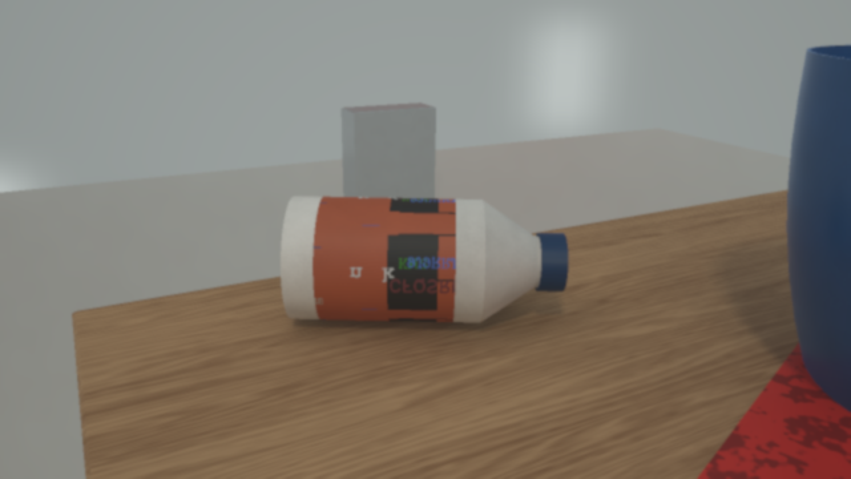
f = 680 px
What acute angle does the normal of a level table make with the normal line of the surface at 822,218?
83°
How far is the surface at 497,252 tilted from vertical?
25°
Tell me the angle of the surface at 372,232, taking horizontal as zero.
45°
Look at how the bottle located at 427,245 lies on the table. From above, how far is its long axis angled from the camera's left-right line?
1°
